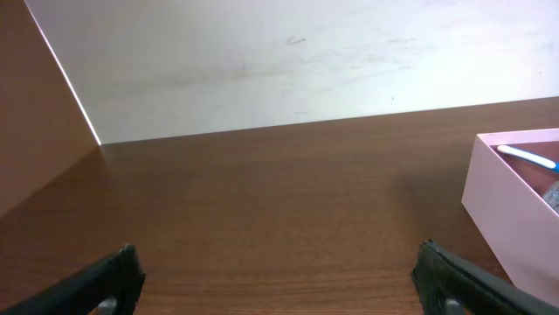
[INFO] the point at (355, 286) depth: 27 cm.
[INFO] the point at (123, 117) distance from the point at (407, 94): 63 cm.
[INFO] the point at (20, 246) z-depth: 41 cm.
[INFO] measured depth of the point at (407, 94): 57 cm.
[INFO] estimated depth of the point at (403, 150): 47 cm.
